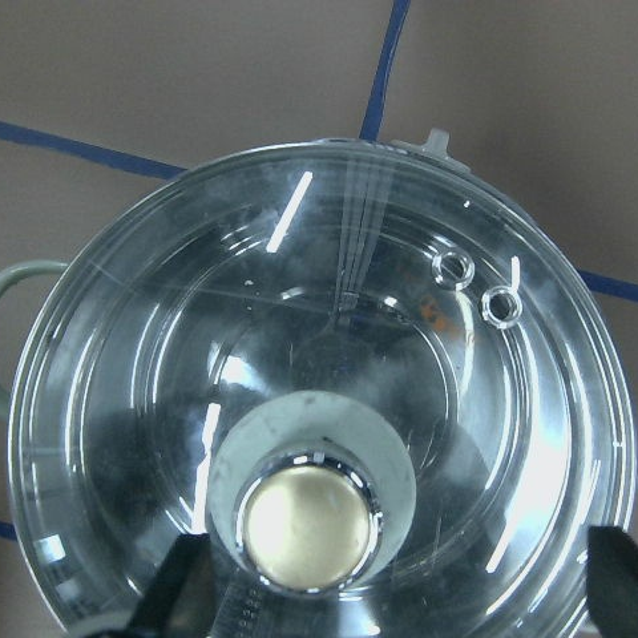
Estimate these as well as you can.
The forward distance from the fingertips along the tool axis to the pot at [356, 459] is 2.6 centimetres.
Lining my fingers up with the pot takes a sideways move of 1.0 centimetres left.
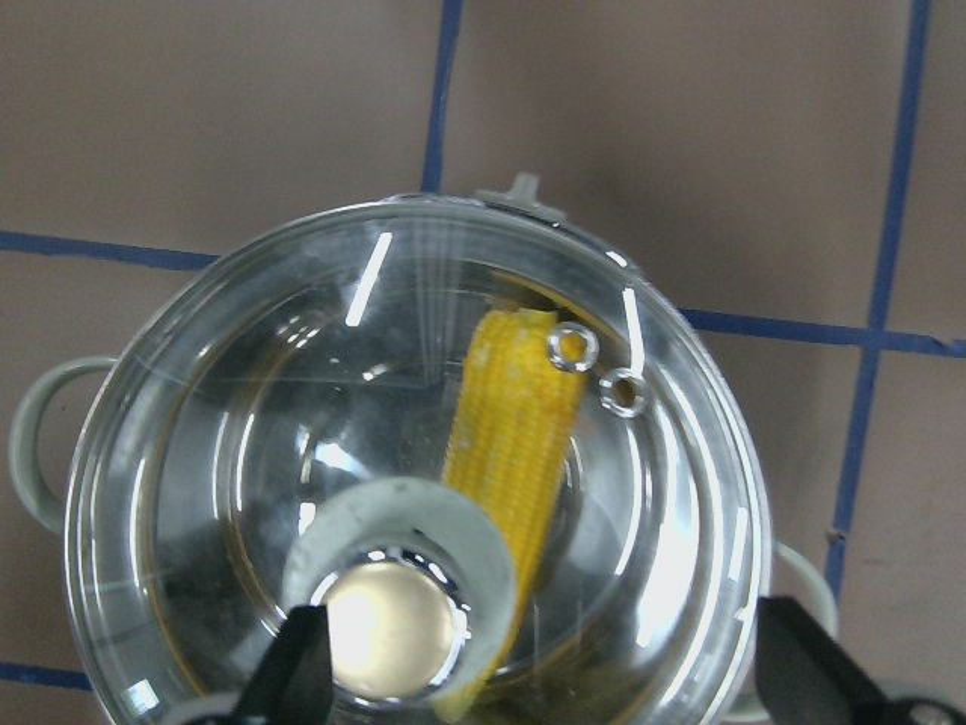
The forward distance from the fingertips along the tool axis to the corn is 12.0 centimetres.
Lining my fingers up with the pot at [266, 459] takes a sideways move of 11.2 centimetres left.
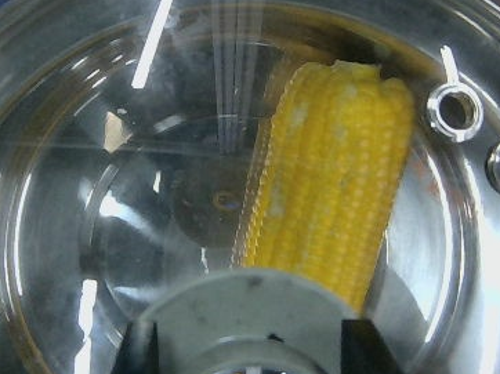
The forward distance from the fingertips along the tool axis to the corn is 6.9 centimetres.
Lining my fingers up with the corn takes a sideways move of 3.4 centimetres right.
